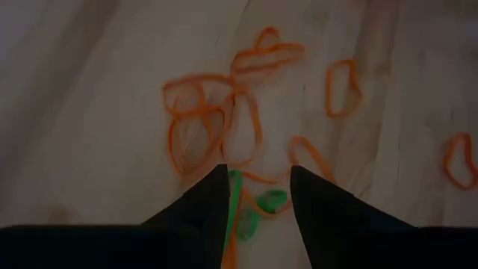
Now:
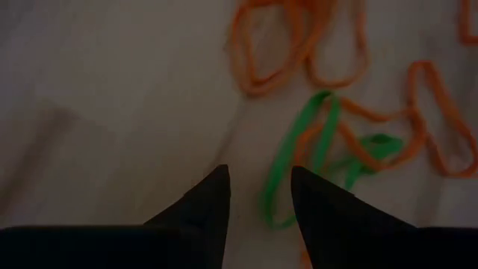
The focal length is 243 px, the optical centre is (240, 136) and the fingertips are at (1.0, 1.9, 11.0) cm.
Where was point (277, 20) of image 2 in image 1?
[199, 124]
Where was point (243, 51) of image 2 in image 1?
[177, 148]
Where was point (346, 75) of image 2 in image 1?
[249, 157]
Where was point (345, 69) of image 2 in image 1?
[247, 152]
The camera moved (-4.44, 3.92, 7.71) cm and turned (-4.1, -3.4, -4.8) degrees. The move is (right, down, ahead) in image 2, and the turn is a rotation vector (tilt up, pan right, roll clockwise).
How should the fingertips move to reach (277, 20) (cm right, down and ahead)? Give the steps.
Same point in image 1: (199, 124)
Lens distortion: small
Corrected for the turn = (199, 124) rotated by (4.1, 3.4, 4.8) degrees = (215, 104)
Disparity in y = 104 − 20 = 84 px
Pixels from centre = 104 − 136 = -32 px
Depth = (focal length × move down − pixels from centre × move ahead) / disparity = (243 × 3.92 − (-32) × 7.71) / 84 = (952.56 − (-246.72)) / 84 = 1199.28 / 84 = 14.3 cm
Right of the camera = (x − centre x) × depth / focal length = (277 − 240) × 14.3 / 243 = 2.2 cm
Down from the camera = (y − centre y) × depth / focal length = (20 − 136) × 14.3 / 243 = -6.8 cm
Offset = (right, down, depth) − fingertips = (2.2, -6.8, 14.3) − (1.0, 1.9, 11.0) = (1.2, -8.7, 3.3) cm
Between the fingers? no
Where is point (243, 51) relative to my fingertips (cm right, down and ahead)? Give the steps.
Same point in image 1: (177, 148)
Lens distortion: small
Corrected for the turn = (177, 148) rotated by (4.1, 3.4, 4.8) degrees = (192, 126)
Disparity in y = 126 − 51 = 75 px
Pixels from centre = 126 − 136 = -10 px
Depth = (focal length × move down − pixels from centre × move ahead) / disparity = (243 × 3.92 − (-10) × 7.71) / 75 = (952.56 − (-77.1)) / 75 = 1029.66 / 75 = 13.7 cm
Right of the camera = (x − centre x) × depth / focal length = (243 − 240) × 13.7 / 243 = 0.2 cm
Down from the camera = (y − centre y) × depth / focal length = (51 − 136) × 13.7 / 243 = -4.8 cm
Offset = (right, down, depth) − fingertips = (0.2, -4.8, 13.7) − (1.0, 1.9, 11.0) = (-0.8, -6.7, 2.7) cm
Between the fingers? no
